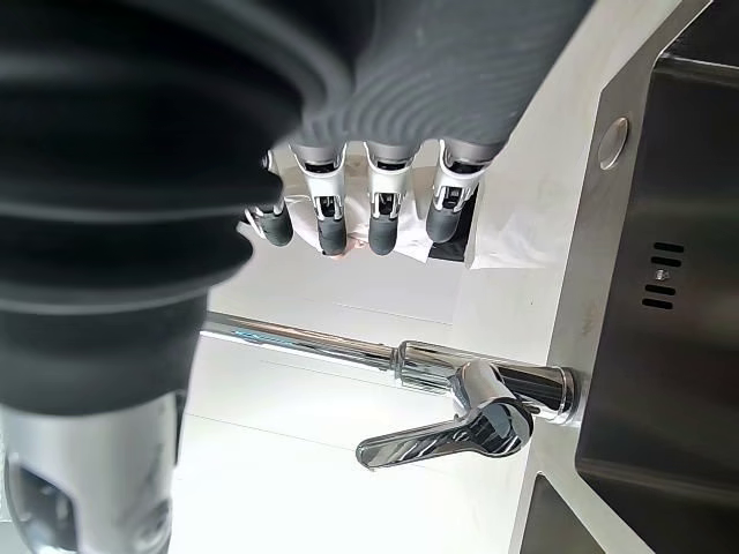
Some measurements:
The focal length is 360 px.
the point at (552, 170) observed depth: 49.9 cm
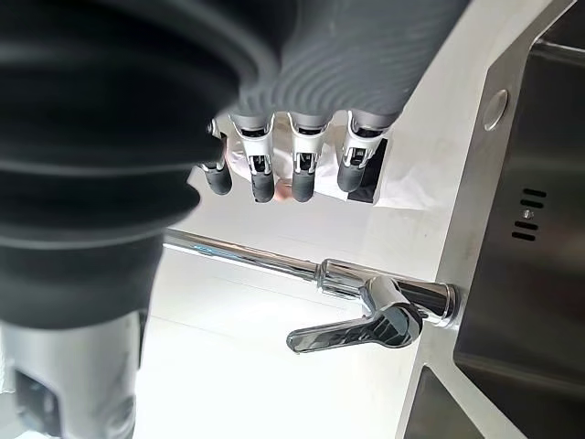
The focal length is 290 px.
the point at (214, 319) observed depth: 124.8 cm
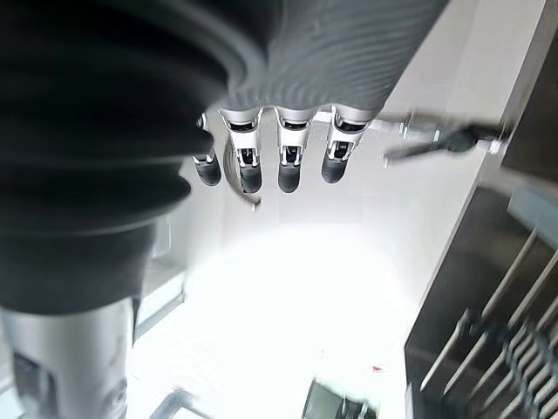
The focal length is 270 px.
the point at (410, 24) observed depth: 6.4 cm
